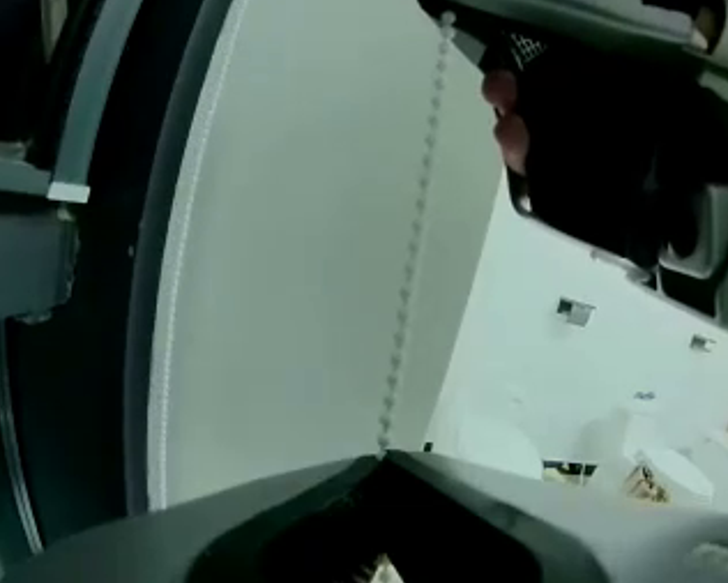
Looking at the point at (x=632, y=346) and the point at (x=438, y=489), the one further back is the point at (x=632, y=346).
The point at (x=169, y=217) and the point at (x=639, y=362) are 240.2 cm apart.
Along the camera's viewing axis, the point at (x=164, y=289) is 24.8 cm out.
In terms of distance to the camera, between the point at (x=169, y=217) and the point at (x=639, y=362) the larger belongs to the point at (x=639, y=362).
